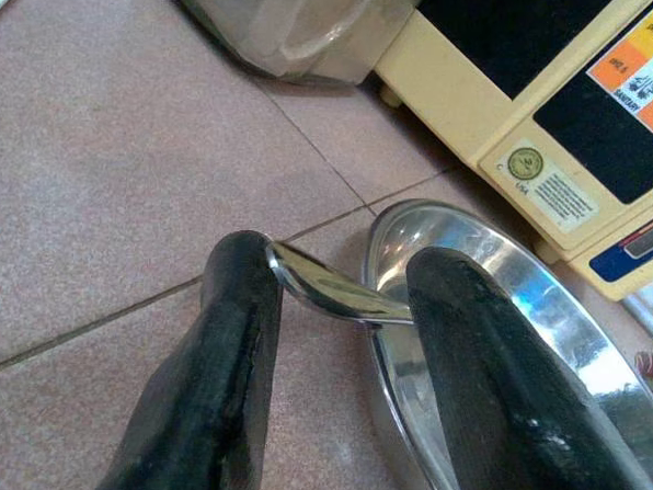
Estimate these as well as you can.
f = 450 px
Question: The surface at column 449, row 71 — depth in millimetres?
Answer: 265 millimeters

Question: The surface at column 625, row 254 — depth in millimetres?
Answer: 252 millimeters

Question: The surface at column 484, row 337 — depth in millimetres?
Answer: 67 millimeters

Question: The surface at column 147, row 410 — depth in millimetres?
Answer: 59 millimeters

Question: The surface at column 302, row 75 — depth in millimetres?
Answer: 225 millimeters

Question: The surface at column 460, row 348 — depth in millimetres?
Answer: 72 millimeters

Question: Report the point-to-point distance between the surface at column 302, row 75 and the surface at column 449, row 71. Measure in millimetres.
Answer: 96 millimeters

